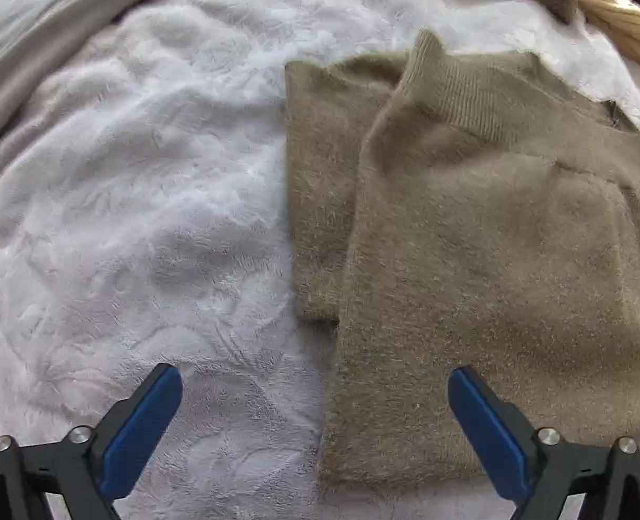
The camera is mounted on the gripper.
Depth reading at the spot at column 90, row 273? Answer in inches. Answer in a sentence. The depth of the spot at column 90, row 273 is 7.0 inches.
How far from the camera would you say the spot at column 256, row 445 is? Answer in inches. Answer in a sentence. Along the camera's viewing axis, the spot at column 256, row 445 is 6.1 inches out.
distance the spot at column 359, row 440 and the spot at column 389, row 415
Answer in inches. Answer in a sentence. As the crow flies, the spot at column 359, row 440 to the spot at column 389, row 415 is 0.8 inches.
how far between the spot at column 256, row 445 and the spot at column 90, row 273
Answer in inches. Answer in a sentence. From the spot at column 256, row 445 to the spot at column 90, row 273 it is 6.0 inches.
I need to know which is nearer the camera, the spot at column 408, row 121 or the spot at column 359, row 440. Answer in a sentence. In the depth comparison of the spot at column 408, row 121 and the spot at column 359, row 440, the closer one is the spot at column 359, row 440.
What's the depth of the spot at column 434, row 23 in this frame? Answer in inches. Answer in a sentence. From the lens, the spot at column 434, row 23 is about 9.8 inches away.
At what distance from the camera does the spot at column 389, row 415 appear? Answer in inches. Answer in a sentence. The estimated depth of the spot at column 389, row 415 from the camera is 5.8 inches.
How far away does the spot at column 533, row 226 sit from the point where this was shot? Answer in inches. Answer in a sentence. The spot at column 533, row 226 lies at roughly 6.7 inches from the camera.
